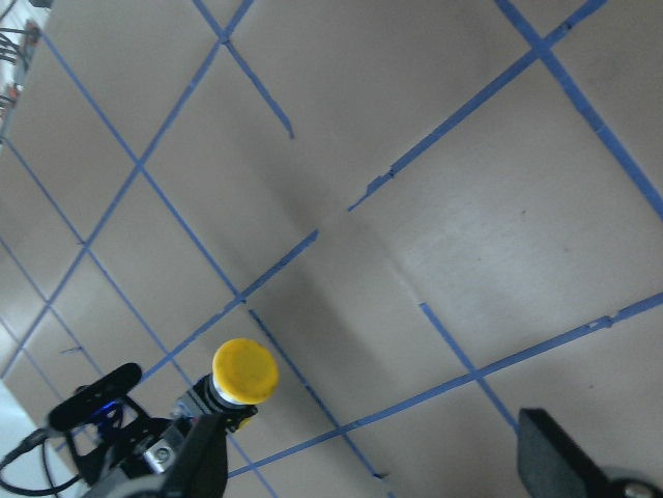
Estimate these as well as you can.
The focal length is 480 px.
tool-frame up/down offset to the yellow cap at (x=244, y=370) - down: 0.089 meters
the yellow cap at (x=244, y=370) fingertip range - 0.313 meters
